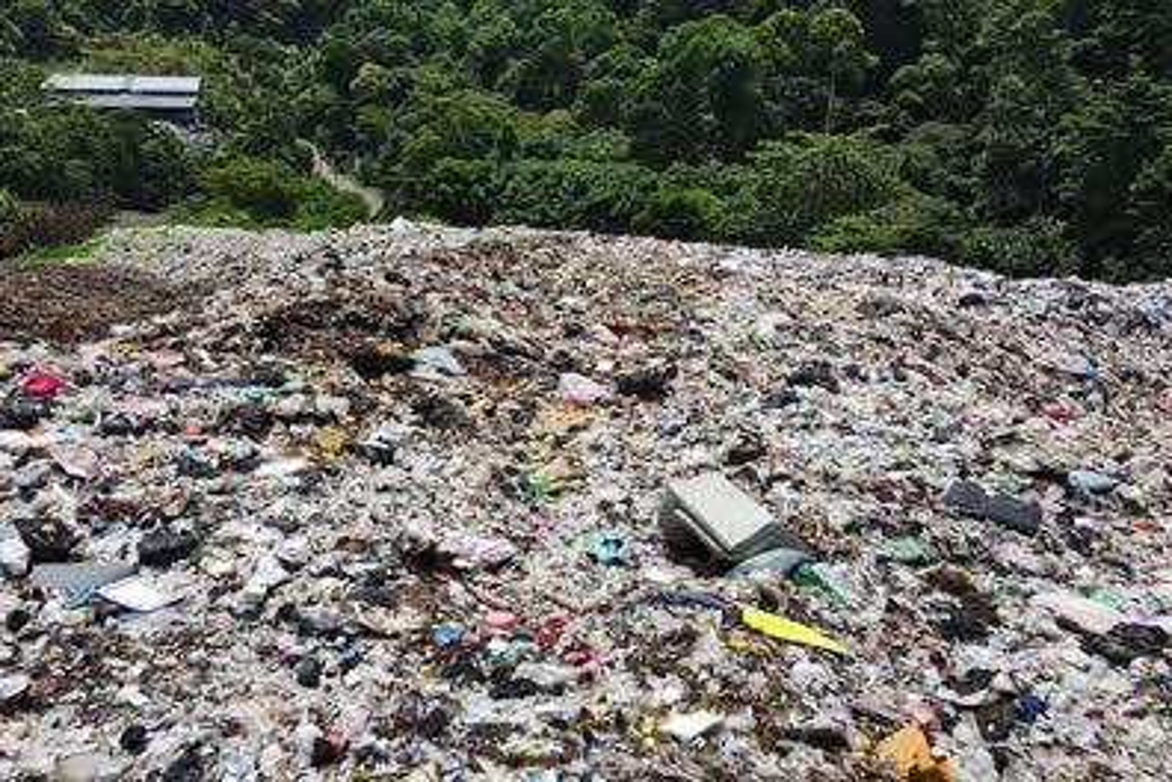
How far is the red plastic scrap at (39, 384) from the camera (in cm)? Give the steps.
Edge pixels: (19, 380), (65, 384)
True span ~ 23.3 cm
Apparent span = sqrt((65 - 19)**2 + (384 - 380)**2) = 46 px
Focal length ~ 1040 px
Depth = focal length * true span / apparent span = 1040 * 23.3 / 46 = 526.8 cm
